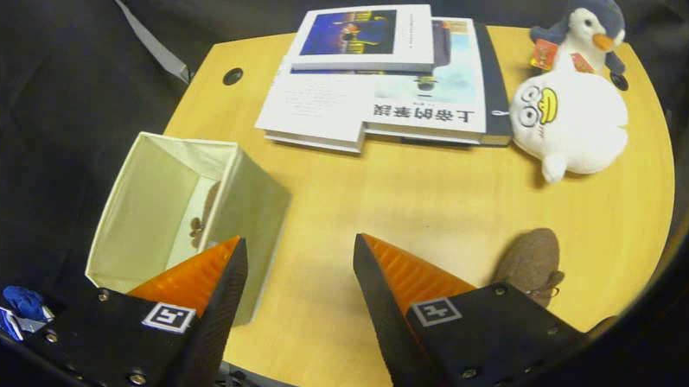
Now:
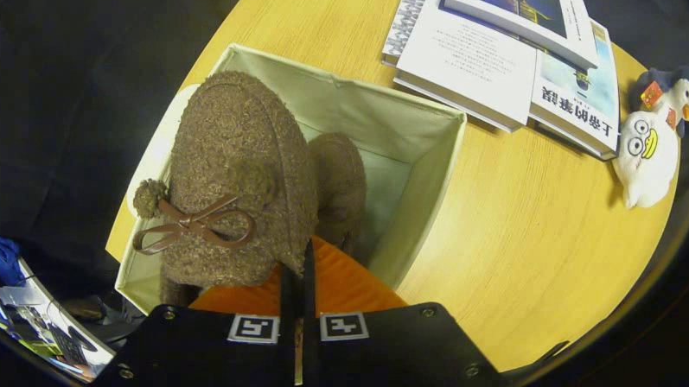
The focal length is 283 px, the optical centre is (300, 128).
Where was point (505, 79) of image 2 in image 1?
[336, 110]
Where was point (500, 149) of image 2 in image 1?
[362, 169]
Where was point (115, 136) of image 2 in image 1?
hidden
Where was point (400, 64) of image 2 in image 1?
[257, 124]
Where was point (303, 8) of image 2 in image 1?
[219, 97]
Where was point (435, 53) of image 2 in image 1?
[281, 109]
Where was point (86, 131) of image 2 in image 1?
[92, 210]
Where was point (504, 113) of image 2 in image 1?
[337, 138]
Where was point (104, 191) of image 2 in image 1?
hidden
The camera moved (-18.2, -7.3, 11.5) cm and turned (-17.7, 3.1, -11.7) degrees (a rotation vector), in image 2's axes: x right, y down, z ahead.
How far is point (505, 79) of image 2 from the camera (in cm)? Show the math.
Match in image 1: (336, 110)
Lens distortion: too large to triangulate
Estimated depth: about 25.4 cm
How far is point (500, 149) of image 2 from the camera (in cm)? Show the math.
Match in image 1: (362, 169)
Lens distortion: too large to triangulate
Estimated depth: about 29.7 cm
